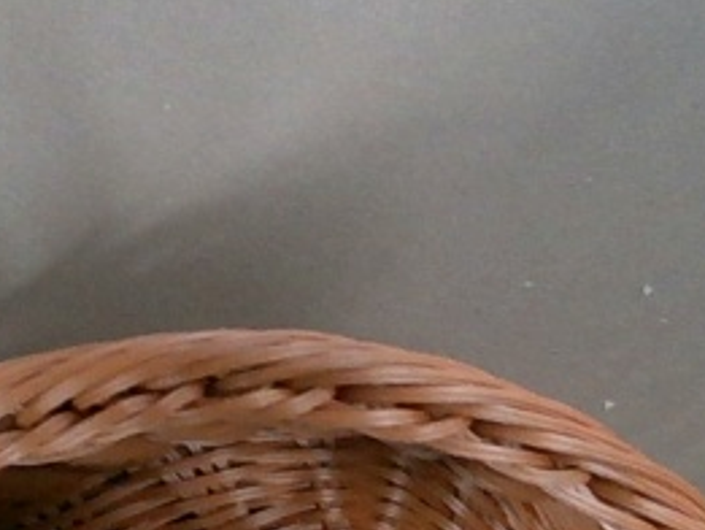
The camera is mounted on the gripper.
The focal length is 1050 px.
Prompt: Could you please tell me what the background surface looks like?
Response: A plain grey surface

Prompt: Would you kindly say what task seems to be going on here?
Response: Unclear; no task is evident

Prompt: What's the camera's distance to the surface at 122,9?
Response: 22 cm or so.

Prompt: i need the depth for the basket at 530,461
Response: It's 18 cm away.

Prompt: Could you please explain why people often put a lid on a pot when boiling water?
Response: A lid keeps the heat in, so the water boils sooner.

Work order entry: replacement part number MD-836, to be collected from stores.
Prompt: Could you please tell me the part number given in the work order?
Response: MD-836

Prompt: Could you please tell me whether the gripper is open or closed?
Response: Can't tell; no gripper is visible

